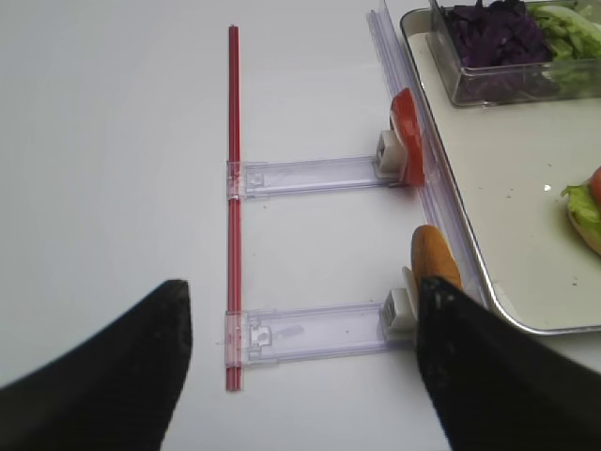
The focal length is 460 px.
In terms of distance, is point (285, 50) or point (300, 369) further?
point (285, 50)

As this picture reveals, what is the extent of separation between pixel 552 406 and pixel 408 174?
32.3cm

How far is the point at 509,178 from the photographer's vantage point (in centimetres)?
40.7

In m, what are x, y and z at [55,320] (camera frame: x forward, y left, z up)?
(0.341, 0.180, -0.086)

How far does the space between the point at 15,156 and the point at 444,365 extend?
1.464 feet

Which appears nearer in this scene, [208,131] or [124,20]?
[208,131]

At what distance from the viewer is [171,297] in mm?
104

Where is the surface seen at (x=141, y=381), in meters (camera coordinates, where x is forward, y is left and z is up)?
(0.087, 0.030, -0.033)

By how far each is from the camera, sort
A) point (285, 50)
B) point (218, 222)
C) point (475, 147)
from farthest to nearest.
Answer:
point (285, 50) > point (475, 147) > point (218, 222)

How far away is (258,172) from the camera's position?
414 millimetres

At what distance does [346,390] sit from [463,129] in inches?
10.46

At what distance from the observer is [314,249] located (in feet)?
1.217

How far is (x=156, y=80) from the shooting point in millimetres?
482

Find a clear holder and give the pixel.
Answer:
[310, 173]

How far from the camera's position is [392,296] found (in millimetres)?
306

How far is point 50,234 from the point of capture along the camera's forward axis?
38.1cm

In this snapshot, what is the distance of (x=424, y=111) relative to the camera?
44.4cm

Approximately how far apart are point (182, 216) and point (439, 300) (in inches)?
12.44
